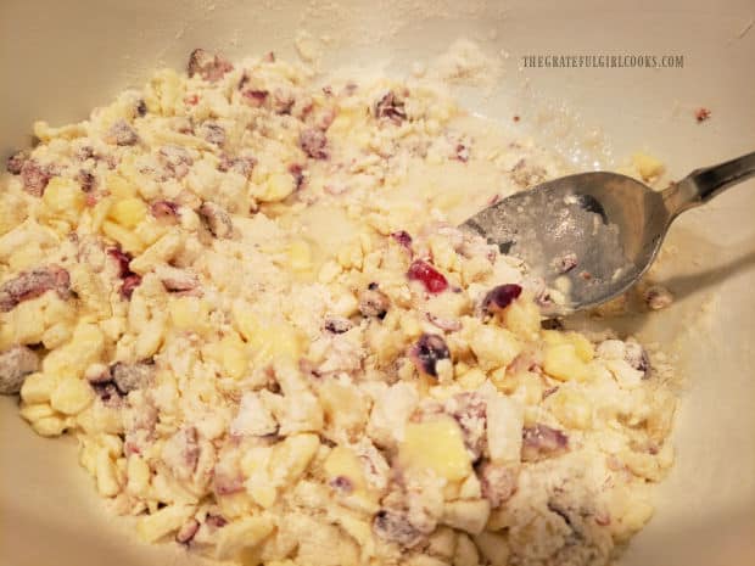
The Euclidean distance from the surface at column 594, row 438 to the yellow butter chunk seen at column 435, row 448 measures 2 inches.
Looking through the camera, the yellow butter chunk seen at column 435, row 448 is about 10 inches away.
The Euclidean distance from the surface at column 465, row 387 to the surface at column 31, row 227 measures 5 inches.
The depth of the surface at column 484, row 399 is 10 inches.
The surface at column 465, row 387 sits 10 inches from the camera.
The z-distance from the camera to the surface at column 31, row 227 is 11 inches.
